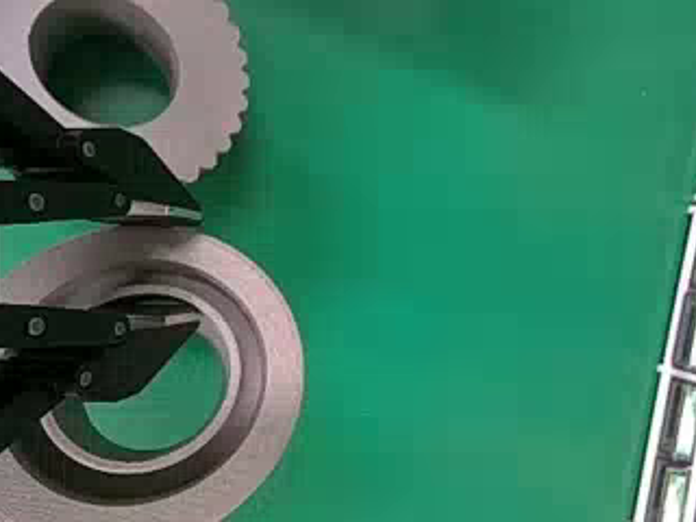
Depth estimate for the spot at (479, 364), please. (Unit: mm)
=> Its depth is about 337 mm.
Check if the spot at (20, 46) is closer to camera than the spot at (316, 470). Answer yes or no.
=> Yes.
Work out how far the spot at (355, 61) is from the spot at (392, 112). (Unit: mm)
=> About 37 mm.
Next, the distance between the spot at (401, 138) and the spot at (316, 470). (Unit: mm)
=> About 213 mm, straight-line.
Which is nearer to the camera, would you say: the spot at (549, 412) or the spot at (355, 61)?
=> The spot at (355, 61) is closer to the camera.
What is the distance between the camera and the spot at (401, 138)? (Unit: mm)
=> The spot at (401, 138) sits about 297 mm away.
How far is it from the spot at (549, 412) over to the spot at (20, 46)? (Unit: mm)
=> Estimated: 401 mm.
